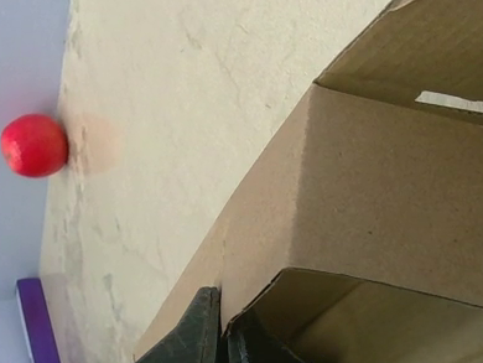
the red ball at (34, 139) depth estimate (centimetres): 57
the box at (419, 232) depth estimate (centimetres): 10
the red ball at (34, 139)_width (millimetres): 77
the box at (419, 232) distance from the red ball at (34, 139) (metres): 0.56
